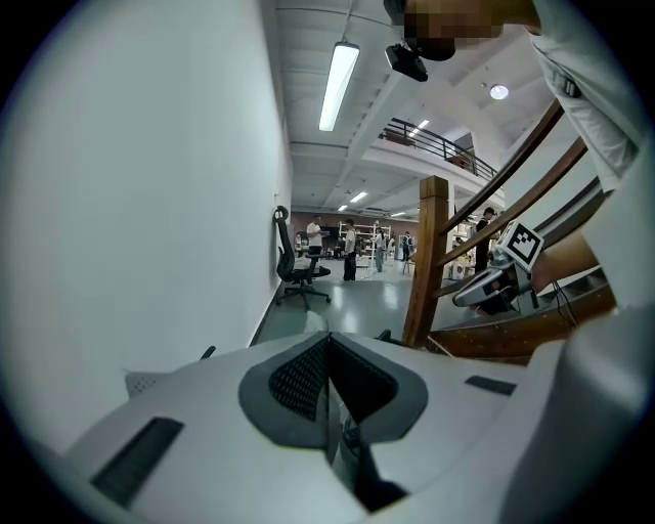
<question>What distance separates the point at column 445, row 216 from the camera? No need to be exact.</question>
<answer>88 cm or so.</answer>
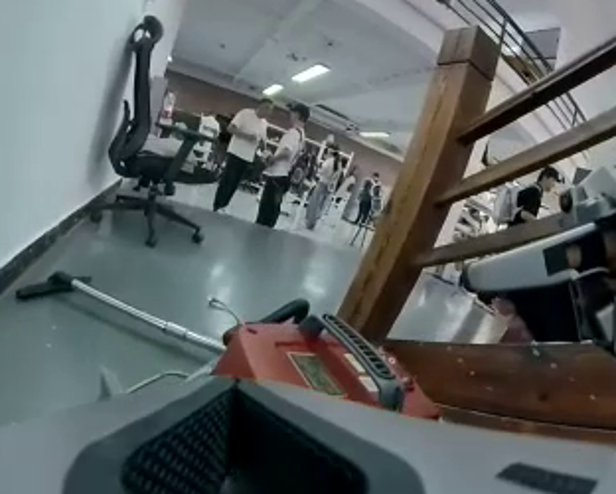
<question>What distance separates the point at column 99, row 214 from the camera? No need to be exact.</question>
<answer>138 cm or so.</answer>
